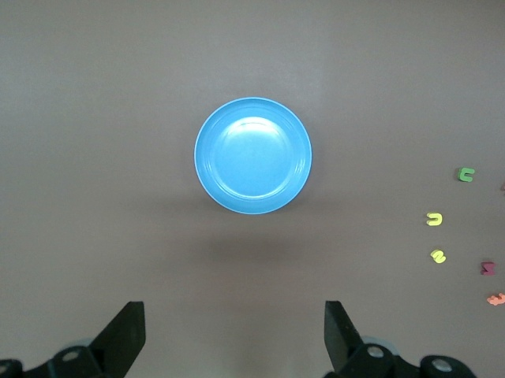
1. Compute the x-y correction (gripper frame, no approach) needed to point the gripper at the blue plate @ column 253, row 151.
0.007 meters right and 0.100 meters up
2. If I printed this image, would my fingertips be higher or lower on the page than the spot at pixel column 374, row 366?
higher
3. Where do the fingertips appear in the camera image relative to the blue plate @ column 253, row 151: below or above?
below
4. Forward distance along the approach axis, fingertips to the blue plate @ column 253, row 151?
0.372 meters
